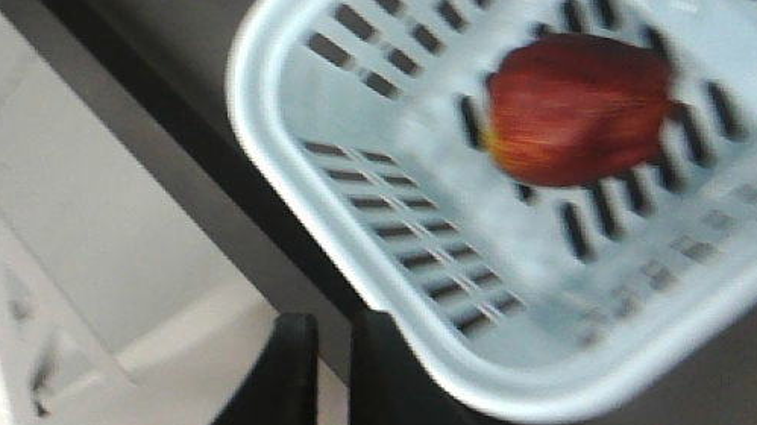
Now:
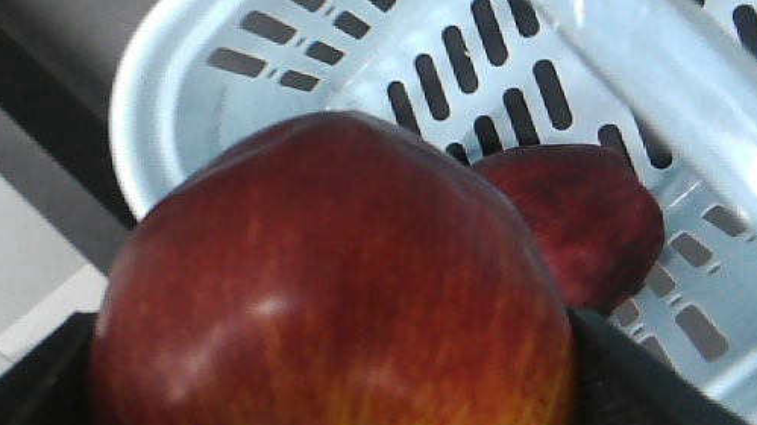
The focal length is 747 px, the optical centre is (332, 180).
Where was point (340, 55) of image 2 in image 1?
[416, 68]
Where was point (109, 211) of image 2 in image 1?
[215, 188]
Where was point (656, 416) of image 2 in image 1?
on the gripper
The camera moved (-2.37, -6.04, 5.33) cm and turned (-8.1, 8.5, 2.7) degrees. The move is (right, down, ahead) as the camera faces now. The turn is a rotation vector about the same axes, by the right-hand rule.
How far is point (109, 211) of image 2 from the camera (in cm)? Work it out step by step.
Match in image 1: (215, 188)
Lens distortion: small
With the camera's turn undone = (215, 188) rotated by (8.1, -8.5, -2.7) degrees = (94, 89)
Disparity in y = 89 − 211 = -122 px
Pixels from centre = 89 − 180 = -91 px
Depth = (focal length × move down − pixels from centre × move ahead) ÷ disparity = (747 × (-6.04) − (-91) × 5.33) ÷ (-122) = (-4511.88 − (-485.03)) ÷ (-122) = -4026.85 ÷ (-122) = 33.0 cm
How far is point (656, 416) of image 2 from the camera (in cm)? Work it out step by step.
Match in image 1: it moves with the camera, so can't triangulate
Depth by eye ≈ 8.6 cm
